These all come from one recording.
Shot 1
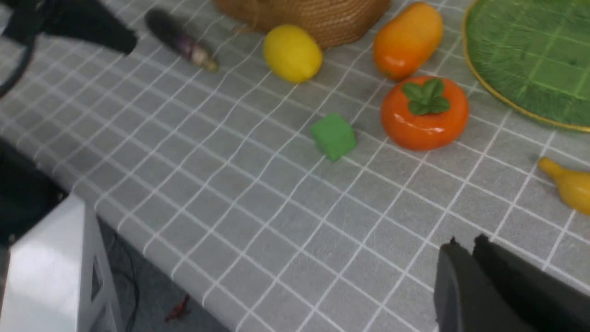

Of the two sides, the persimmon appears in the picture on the right.
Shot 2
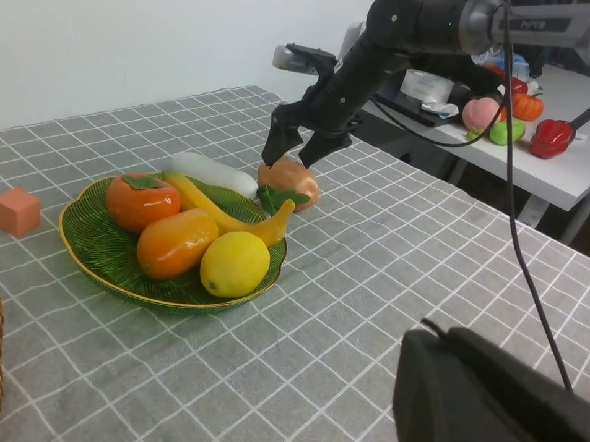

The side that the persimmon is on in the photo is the left.
